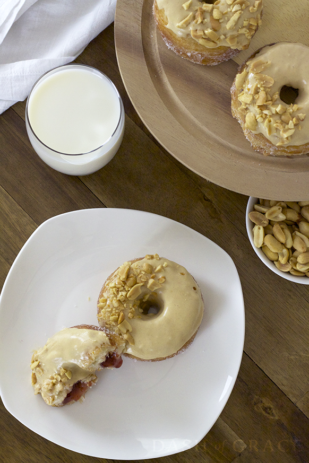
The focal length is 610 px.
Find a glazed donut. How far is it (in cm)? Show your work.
Position in the image: (152, 307)
Opposite edges: (114, 271), (189, 343)
Span in the image = sqrt((189 - 114)**2 + (343 - 271)**2) = 104 px
Real span ~ 8.7 cm
Distance from the camera = focal length * real span / span in the image = 610 * 8.7 / 104 = 51.0 cm
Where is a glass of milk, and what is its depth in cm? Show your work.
Position in the image: (75, 119)
Opposite edges: (67, 64), (83, 174)
Span in the image = sqrt((83 - 67)**2 + (174 - 64)**2) = 111 px
Real span ~ 9.3 cm
Distance from the camera = focal length * real span / span in the image = 610 * 9.3 / 111 = 51.1 cm
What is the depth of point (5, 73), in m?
0.544
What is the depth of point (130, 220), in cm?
53.8
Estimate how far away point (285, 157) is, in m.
0.476
